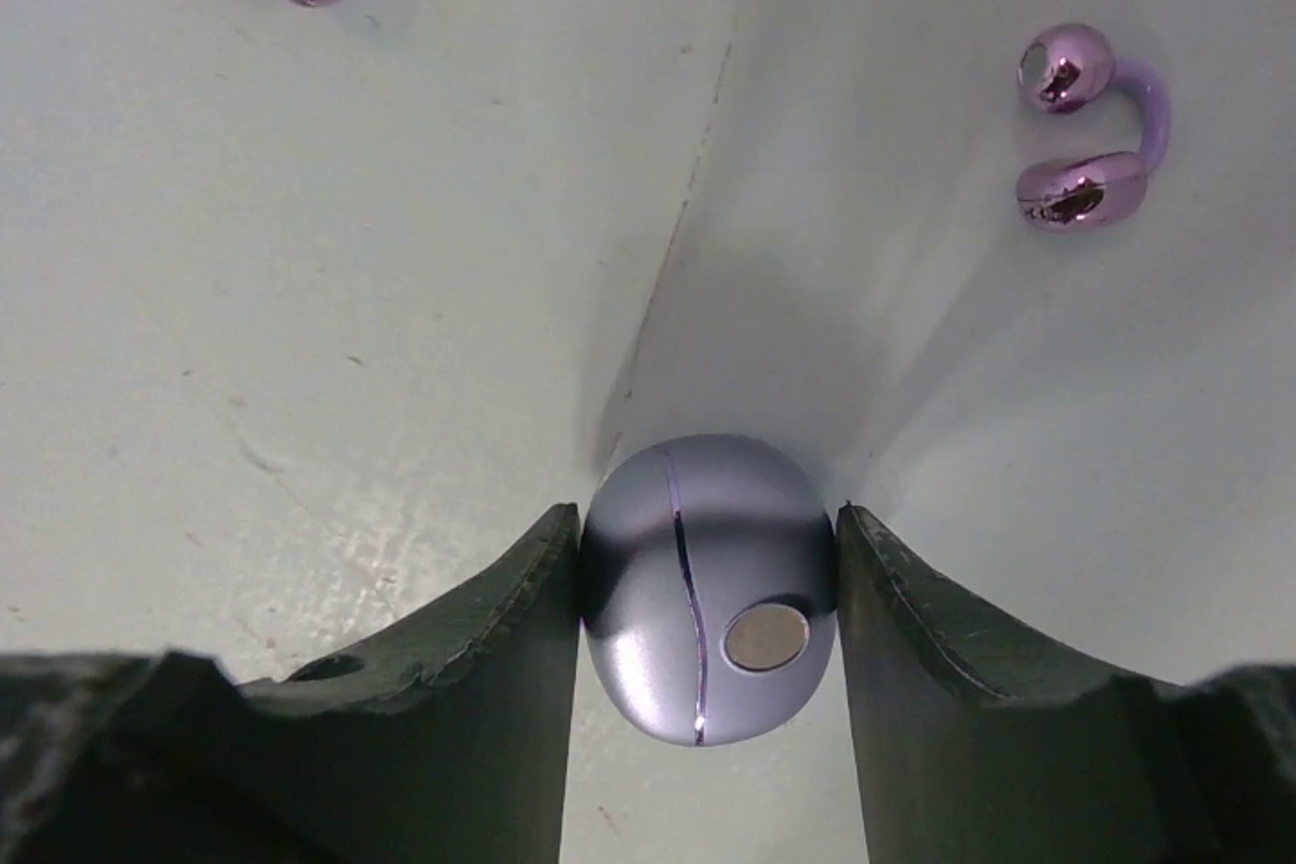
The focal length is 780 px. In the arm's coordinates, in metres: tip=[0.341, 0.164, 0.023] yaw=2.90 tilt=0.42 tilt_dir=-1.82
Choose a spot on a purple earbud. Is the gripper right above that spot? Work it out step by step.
Purple earbud: at (1079, 193)
Going straight down, the gripper lands at: (714, 524)
Error right in the image ≈ 0.057 m
Error up in the image ≈ 0.062 m
Image right, in the arm's axes = (cos(yaw), sin(yaw)) = (cos(2.90), sin(2.90)) = (-0.971, 0.239)
Image up, in the arm's axes = (-sin(yaw), cos(yaw)) = (-0.239, -0.971)
Move = error right · image right + error up · image up = 0.057 · (-0.971, 0.239) + 0.062 · (-0.239, -0.971) = (-0.070, -0.047) m
Goal = tip + move = (0.341, 0.164) + (-0.070, -0.047) = (0.271, 0.117) m
Distance to move = √((-0.070)² + (-0.047)²) = 0.084 m
Lined up (within 0.02 m)? 0.084 ≥ 0.02, so no
